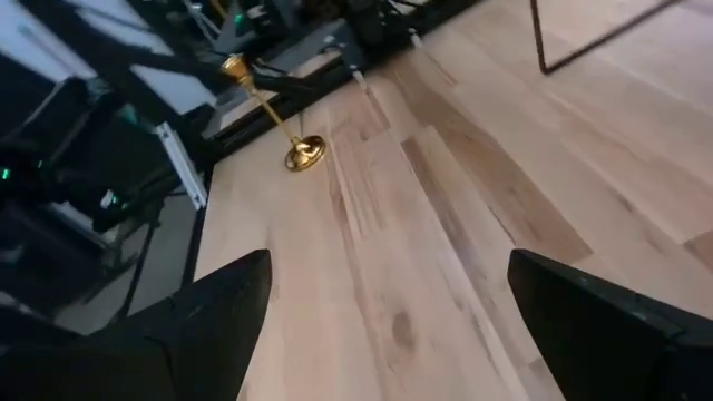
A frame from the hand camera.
how far in front of the tool tip is the gold candlestick, along the approach
Tell me briefly. The gold candlestick: 0.408 meters.
Which way must you shift to be aligned with the gold candlestick: left or right? Tell me briefly. Left, that's it.
